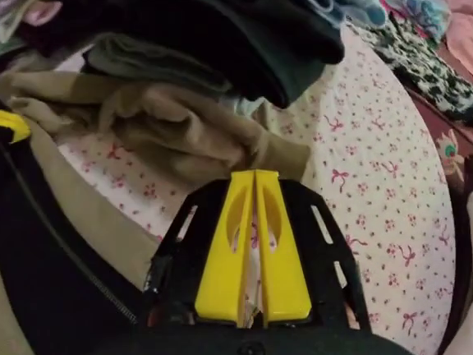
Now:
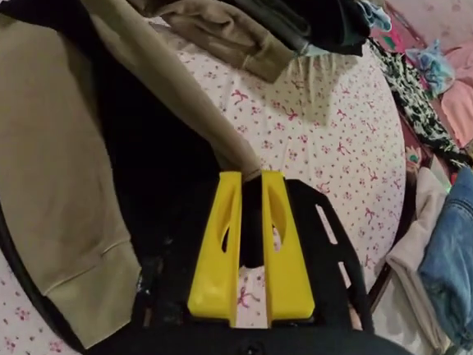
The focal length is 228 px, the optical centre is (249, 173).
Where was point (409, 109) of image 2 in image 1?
[423, 83]
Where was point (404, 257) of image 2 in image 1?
out of view
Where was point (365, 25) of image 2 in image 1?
[326, 32]
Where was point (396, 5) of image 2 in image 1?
out of view
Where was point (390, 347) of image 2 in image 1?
on the gripper
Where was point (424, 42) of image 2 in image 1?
out of view
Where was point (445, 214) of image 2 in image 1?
out of view
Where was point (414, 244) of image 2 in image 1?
[470, 348]
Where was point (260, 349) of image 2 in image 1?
on the gripper
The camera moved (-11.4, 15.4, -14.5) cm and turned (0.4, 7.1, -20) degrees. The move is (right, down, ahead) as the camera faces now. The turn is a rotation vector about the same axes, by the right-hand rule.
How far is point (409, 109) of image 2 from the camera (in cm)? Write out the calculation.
Same point in image 1: (423, 83)
Lens distortion: too large to triangulate
Depth by eye ~ 67.4 cm
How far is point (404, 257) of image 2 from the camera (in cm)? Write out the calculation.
Same point in image 1: out of view, so can't triangulate
Depth by eye ~ 28.9 cm
